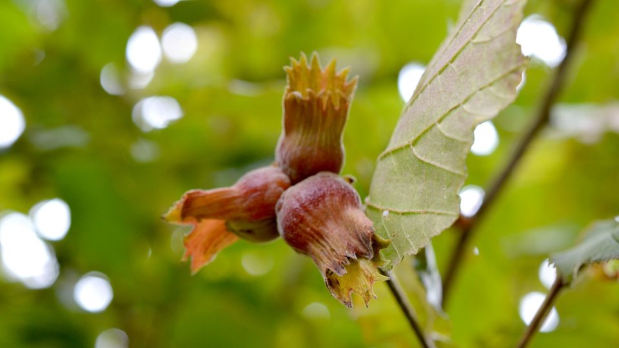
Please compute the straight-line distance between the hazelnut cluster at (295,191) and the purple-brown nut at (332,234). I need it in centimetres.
~2.0 cm
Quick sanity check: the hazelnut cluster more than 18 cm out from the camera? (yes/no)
yes
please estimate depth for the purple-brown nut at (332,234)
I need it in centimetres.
~24.9 cm
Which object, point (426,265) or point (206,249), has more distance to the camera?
point (426,265)
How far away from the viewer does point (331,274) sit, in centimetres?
~24.8 cm
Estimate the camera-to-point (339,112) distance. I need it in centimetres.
~27.2 cm
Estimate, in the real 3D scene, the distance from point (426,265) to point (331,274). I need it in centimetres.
~9.1 cm
